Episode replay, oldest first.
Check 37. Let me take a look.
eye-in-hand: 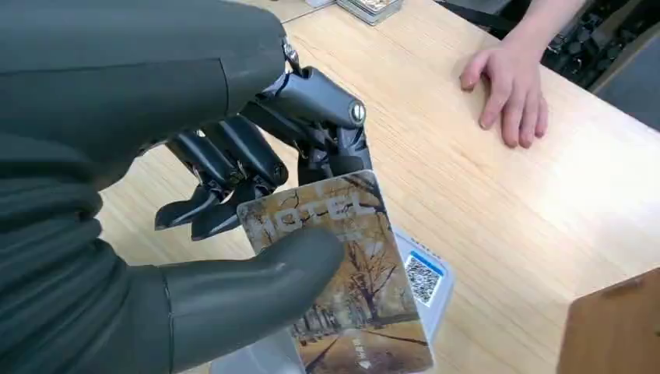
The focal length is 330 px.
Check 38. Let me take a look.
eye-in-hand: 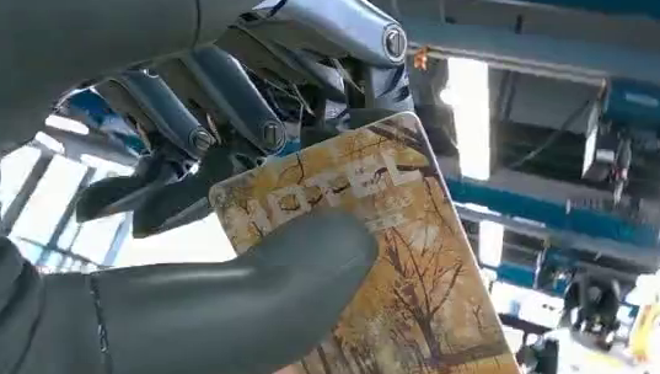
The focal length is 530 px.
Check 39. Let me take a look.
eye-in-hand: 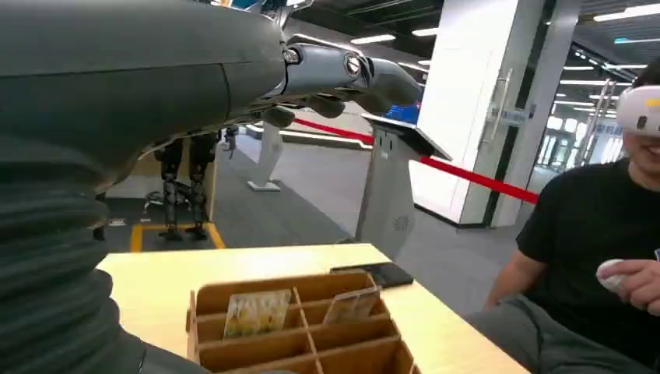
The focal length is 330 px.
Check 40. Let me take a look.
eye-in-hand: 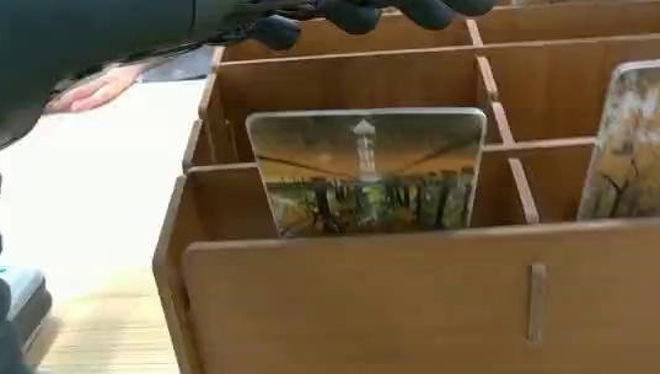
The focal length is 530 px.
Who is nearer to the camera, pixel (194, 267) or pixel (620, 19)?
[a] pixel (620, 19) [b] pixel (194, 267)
[b] pixel (194, 267)
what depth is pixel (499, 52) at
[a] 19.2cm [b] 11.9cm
[a] 19.2cm
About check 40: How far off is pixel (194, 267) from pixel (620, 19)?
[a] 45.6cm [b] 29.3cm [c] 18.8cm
[c] 18.8cm
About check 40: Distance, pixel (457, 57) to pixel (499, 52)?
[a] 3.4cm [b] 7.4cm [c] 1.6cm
[c] 1.6cm
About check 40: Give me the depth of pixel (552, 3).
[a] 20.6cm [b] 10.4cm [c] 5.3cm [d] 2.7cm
[a] 20.6cm
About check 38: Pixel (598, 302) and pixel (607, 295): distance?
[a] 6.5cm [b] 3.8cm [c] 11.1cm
[b] 3.8cm
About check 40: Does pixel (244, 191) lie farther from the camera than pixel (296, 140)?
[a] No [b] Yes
[b] Yes
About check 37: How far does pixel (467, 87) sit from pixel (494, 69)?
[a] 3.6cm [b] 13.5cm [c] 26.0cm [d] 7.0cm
[a] 3.6cm
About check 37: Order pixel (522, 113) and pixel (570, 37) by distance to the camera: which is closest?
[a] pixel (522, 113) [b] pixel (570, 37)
[a] pixel (522, 113)
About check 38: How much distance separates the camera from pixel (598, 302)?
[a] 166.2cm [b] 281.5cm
[a] 166.2cm
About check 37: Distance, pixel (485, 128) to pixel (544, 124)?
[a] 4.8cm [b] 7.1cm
[b] 7.1cm
